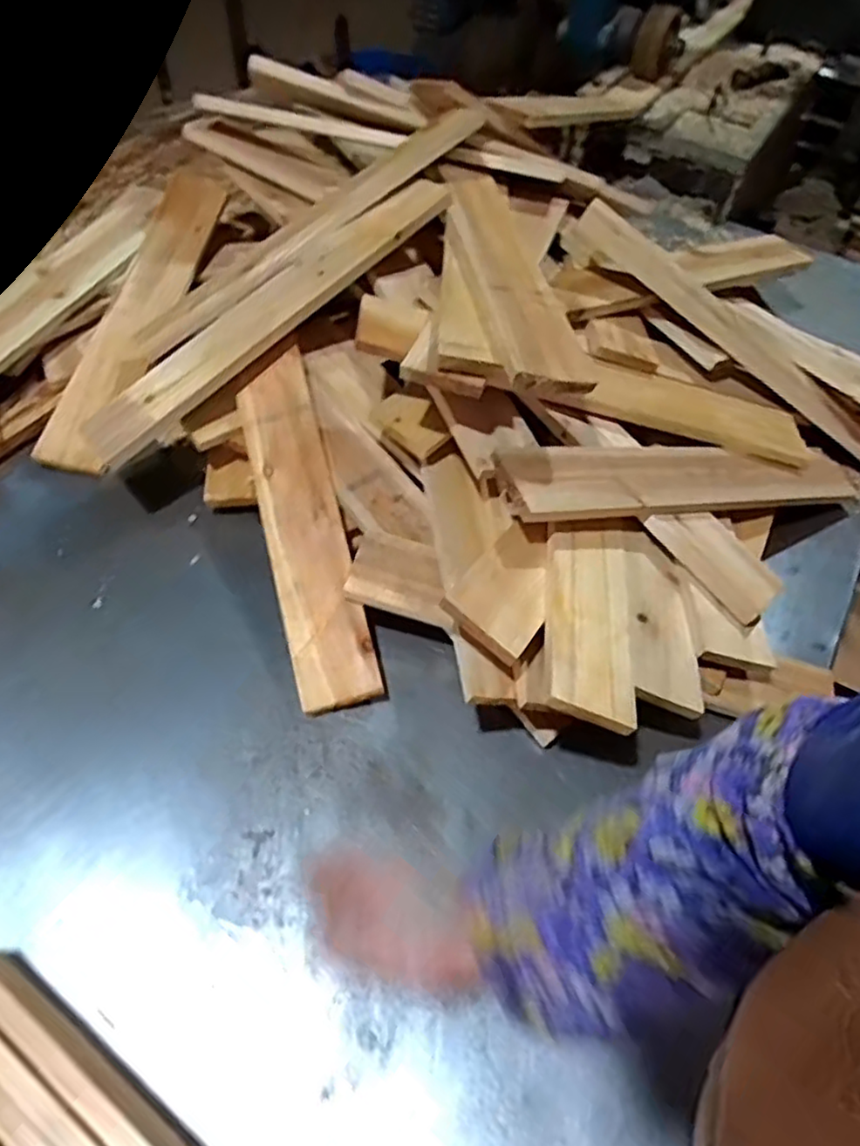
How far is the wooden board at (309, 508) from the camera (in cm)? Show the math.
Endpoints: (262, 372), (344, 707)
True size ≈ 35.4 cm
Size in the image = √((344 - 262)² + (707 - 372)²) = 345 px
Focal length ≈ 670 px
Depth = focal length × true size / size in the image = 670 × 35.4 / 345 = 68.7 cm
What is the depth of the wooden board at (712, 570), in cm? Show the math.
Endpoints: (651, 515), (756, 623)
True size ≈ 15.1 cm
Size in the image = √((756 - 651)² + (623 - 515)²) = 151 px
Depth = focal length × true size / size in the image = 670 × 15.1 / 151 = 67.0 cm
